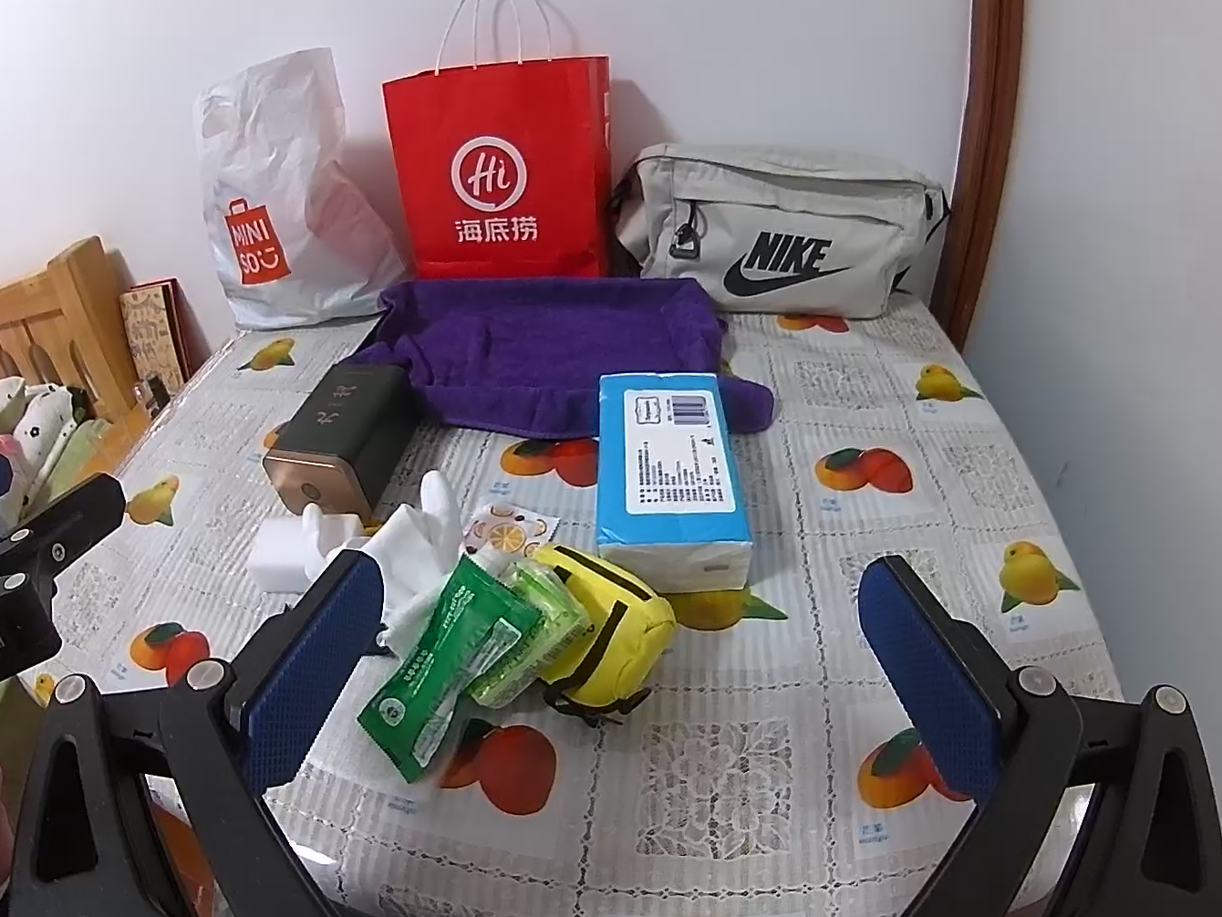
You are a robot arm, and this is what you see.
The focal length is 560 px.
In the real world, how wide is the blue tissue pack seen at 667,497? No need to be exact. ~9 centimetres
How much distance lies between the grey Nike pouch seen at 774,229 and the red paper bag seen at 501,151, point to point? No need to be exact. ~30 centimetres
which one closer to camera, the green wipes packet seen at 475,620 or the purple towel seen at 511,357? the green wipes packet
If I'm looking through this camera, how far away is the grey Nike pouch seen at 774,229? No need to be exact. ~56 centimetres
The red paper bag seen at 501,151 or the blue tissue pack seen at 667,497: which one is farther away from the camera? the red paper bag
